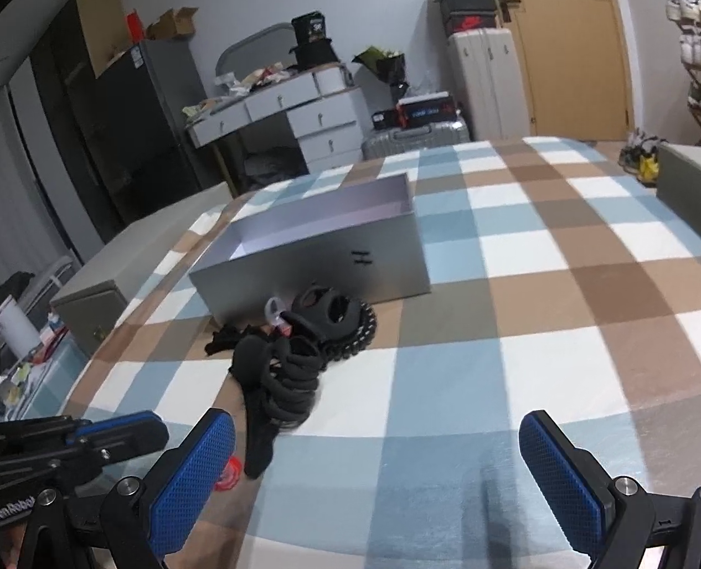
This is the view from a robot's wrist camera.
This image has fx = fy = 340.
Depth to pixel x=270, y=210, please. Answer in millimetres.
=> about 319 millimetres
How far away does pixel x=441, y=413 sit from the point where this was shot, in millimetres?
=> about 159 millimetres
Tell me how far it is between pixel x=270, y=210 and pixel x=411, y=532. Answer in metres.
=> about 0.288 metres
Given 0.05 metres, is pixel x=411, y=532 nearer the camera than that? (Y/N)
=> N
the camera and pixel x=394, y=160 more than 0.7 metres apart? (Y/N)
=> N
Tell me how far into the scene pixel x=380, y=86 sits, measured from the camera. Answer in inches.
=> about 69.5 inches
